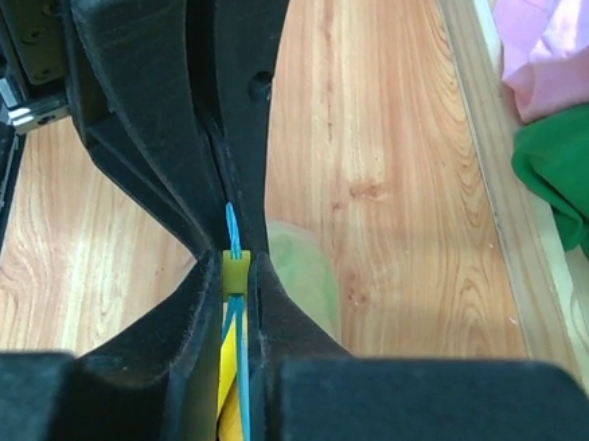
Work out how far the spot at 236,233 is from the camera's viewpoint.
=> About 6.0in
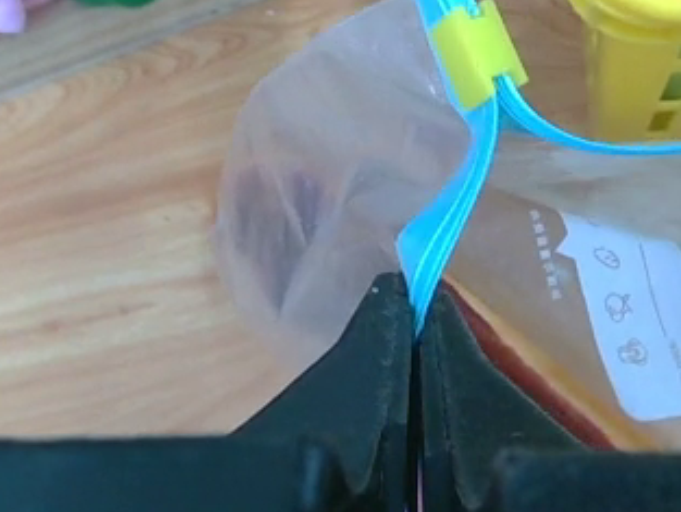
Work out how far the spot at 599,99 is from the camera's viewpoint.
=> About 12.0in
